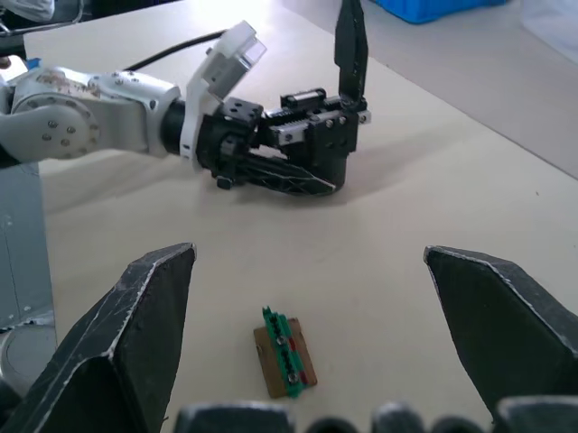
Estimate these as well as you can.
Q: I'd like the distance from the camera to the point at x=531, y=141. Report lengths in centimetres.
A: 30.4
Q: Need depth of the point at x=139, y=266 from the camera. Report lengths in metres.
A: 0.076
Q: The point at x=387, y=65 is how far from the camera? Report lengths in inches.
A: 16.4
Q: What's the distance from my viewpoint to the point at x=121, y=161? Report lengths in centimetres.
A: 32.2
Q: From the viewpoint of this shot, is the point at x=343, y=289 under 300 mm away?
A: yes
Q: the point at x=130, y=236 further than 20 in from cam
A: no
